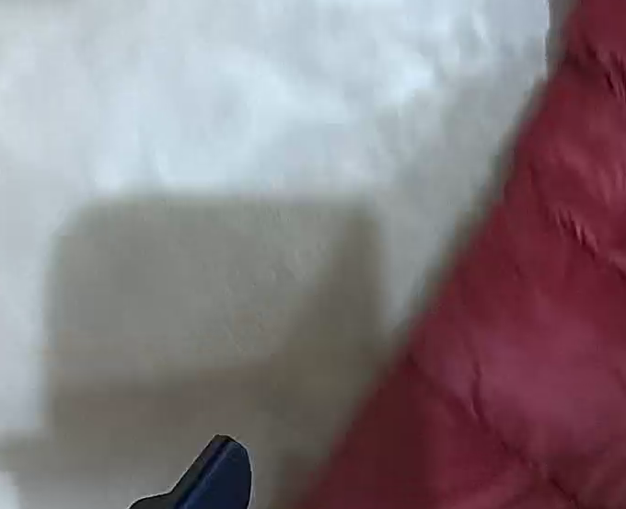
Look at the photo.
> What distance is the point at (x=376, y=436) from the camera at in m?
0.12 metres
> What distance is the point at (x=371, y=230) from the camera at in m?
0.15 metres
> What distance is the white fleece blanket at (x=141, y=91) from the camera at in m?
0.16 metres
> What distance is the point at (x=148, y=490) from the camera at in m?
0.12 metres
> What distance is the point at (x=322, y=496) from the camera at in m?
0.12 metres
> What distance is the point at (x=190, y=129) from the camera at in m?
0.16 metres
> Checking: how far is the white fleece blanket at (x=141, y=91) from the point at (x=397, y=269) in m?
0.09 metres
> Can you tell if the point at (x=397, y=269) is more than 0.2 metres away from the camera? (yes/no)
No
